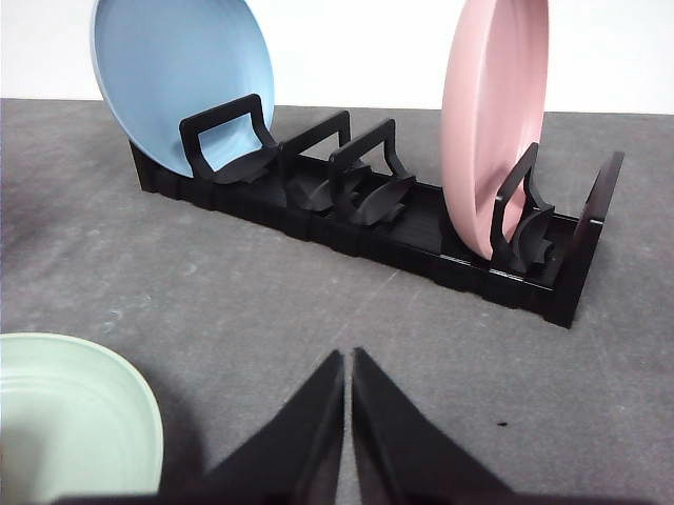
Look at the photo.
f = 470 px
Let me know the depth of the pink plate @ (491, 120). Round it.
Roughly 36cm.
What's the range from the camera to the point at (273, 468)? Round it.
Roughly 7cm.
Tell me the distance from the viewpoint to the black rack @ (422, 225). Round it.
Roughly 41cm.
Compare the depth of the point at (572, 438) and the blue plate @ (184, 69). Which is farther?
The blue plate @ (184, 69).
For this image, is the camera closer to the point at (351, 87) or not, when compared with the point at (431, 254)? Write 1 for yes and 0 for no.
0
